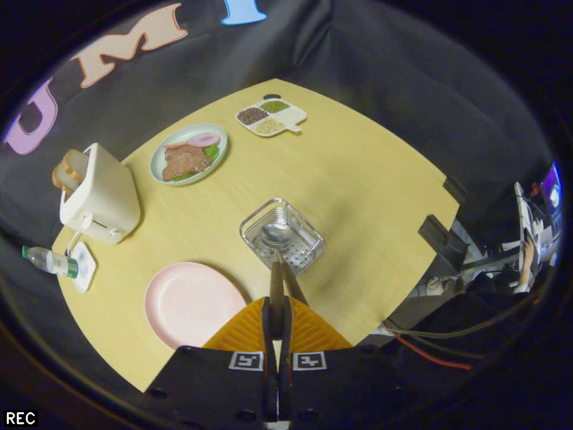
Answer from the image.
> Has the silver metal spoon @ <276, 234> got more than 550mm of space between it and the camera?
No.
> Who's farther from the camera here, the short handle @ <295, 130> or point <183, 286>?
The short handle @ <295, 130>.
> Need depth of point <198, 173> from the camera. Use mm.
373mm.
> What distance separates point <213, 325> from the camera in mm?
266mm.
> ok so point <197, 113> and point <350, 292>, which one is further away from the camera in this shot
Point <197, 113>.
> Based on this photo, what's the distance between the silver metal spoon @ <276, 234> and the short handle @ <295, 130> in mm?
311mm.
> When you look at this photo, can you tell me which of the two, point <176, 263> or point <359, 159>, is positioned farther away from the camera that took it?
Point <359, 159>.
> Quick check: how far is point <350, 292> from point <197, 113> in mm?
696mm.
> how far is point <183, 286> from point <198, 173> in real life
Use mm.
260mm.
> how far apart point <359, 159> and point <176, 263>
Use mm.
462mm.
